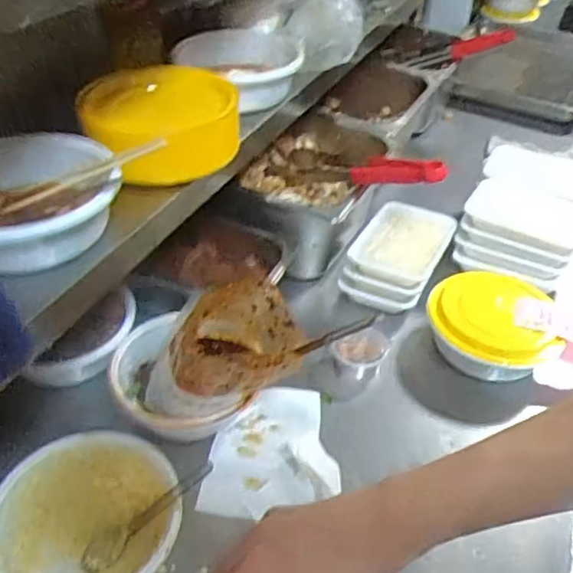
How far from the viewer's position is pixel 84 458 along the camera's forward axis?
1.949 ft

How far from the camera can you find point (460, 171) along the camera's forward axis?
1222mm

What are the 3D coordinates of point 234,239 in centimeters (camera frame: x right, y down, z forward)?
(-7.1, -6.5, 82.7)

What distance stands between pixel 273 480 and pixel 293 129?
55.2cm

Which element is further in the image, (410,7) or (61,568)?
(410,7)

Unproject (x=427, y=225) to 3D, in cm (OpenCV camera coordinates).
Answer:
(20.9, -9.0, 89.1)

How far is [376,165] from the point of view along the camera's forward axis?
2.645 ft

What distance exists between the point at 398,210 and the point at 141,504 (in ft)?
1.813

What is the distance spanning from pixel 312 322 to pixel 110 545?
43.6cm

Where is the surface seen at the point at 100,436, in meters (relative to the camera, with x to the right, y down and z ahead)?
(-0.186, 0.150, 0.603)

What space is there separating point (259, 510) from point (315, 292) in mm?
362

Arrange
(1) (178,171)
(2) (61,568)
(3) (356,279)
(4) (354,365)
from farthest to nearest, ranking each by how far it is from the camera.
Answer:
(3) (356,279)
(4) (354,365)
(1) (178,171)
(2) (61,568)

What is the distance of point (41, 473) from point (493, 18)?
1.671 meters

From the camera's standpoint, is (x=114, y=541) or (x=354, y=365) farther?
(x=354, y=365)

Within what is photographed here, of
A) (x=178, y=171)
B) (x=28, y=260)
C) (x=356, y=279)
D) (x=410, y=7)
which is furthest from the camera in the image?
(x=410, y=7)

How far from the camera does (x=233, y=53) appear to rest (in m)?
0.856

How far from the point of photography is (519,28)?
172.0cm

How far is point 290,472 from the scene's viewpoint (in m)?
0.647

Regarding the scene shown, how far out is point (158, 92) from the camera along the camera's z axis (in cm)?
69.6

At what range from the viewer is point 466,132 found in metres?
1.273

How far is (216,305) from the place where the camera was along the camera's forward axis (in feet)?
2.075

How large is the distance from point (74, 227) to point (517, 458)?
389 millimetres

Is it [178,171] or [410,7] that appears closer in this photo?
[178,171]
